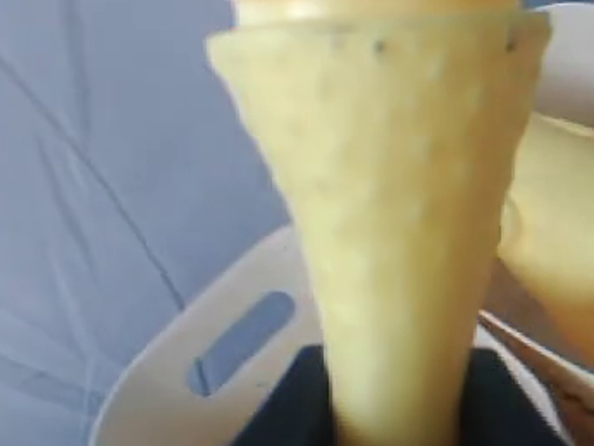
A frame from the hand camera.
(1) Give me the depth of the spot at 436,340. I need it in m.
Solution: Approximately 0.093 m.
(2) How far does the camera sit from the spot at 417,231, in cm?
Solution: Approximately 8.8 cm.
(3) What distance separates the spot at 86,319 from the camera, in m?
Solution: Approximately 0.627 m.
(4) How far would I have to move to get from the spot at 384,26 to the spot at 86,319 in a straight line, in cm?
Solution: Approximately 57.7 cm.
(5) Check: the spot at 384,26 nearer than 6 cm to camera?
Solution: No.
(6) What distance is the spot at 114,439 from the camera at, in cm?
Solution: Approximately 45.0 cm.
